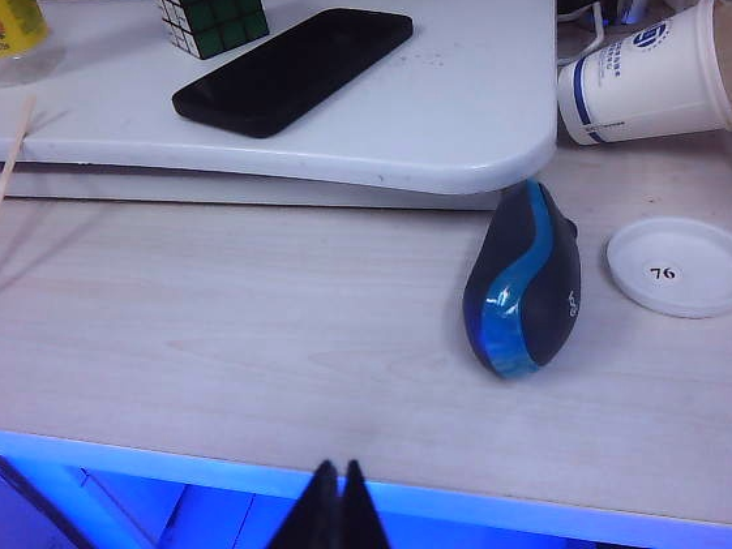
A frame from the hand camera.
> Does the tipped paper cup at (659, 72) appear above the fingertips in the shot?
yes
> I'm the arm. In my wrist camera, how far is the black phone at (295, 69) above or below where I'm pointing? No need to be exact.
up: 3 cm
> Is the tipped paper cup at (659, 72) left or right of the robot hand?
right
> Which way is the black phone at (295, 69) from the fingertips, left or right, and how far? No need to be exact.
left: 5 cm
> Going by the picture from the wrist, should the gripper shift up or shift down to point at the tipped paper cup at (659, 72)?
up
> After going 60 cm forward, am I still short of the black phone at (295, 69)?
no
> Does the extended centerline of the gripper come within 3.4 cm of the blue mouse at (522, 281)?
no
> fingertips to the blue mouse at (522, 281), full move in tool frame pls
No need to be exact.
right: 6 cm, down: 2 cm, forward: 12 cm
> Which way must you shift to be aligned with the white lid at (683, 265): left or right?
right
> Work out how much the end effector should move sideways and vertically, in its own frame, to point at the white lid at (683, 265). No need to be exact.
right: 15 cm, down: 5 cm
